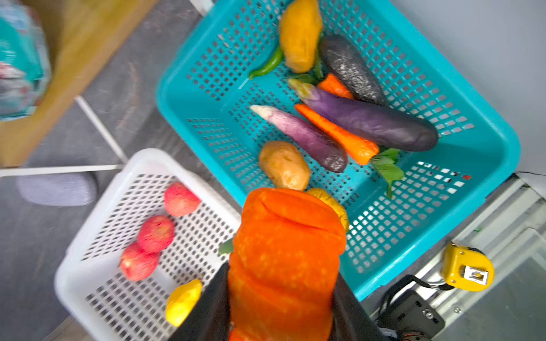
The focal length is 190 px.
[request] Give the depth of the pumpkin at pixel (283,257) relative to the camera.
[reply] 3.1 inches
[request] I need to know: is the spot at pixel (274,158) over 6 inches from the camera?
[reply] Yes
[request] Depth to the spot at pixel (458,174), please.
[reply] 9.0 inches
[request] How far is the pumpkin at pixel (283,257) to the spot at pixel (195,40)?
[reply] 10.0 inches
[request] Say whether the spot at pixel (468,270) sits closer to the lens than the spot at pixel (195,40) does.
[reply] No
